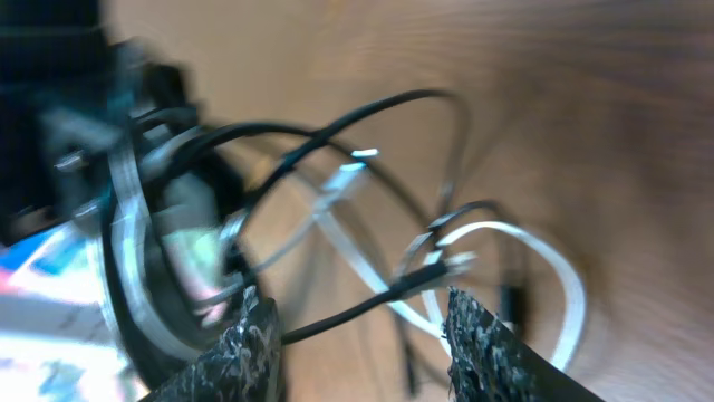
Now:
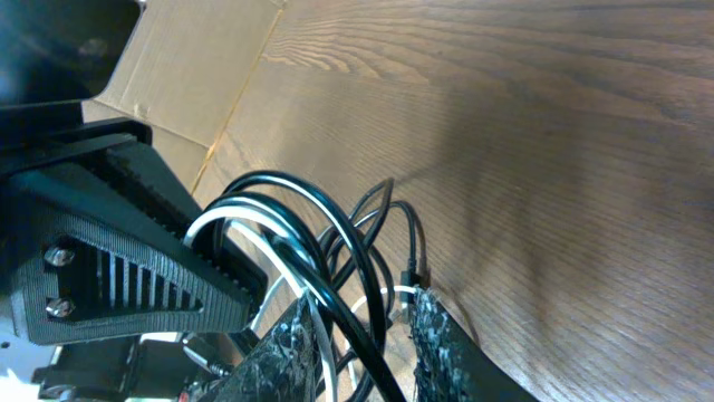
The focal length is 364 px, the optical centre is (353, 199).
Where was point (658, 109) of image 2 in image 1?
[636, 87]
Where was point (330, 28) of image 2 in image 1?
[355, 44]
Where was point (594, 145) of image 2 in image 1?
[582, 125]
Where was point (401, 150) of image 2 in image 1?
[418, 147]
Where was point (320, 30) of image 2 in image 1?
[346, 47]
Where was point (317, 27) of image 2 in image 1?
[343, 44]
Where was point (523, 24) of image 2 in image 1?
[522, 22]
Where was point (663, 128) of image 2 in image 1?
[640, 104]
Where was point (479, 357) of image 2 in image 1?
on the gripper
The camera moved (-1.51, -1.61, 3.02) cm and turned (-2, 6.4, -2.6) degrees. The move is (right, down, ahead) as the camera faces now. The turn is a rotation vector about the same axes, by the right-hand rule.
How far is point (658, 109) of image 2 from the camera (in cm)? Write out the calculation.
In image 1: (636, 87)
Lens distortion: small
Corrected for the turn = (636, 87) rotated by (2, -6.4, 2.6) degrees = (583, 93)
Shift in x = 583 − 658 = -75 px
Pixels from centre = 583 − 353 = 230 px
Depth = (focal length × move right − pixels from centre × move ahead) / shift = (364 × (-1.51) − 230 × 3.02) / (-75) = (-549.64 − 694.6) / (-75) = -1244.24 / (-75) = 16.6 cm
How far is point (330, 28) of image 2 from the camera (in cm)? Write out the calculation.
In image 1: (355, 44)
Lens distortion: small
Corrected for the turn = (355, 44) rotated by (2, -6.4, 2.6) degrees = (321, 27)
Shift in x = 321 − 330 = -9 px, too small to triangulate
Depth ≈ 54.2 cm
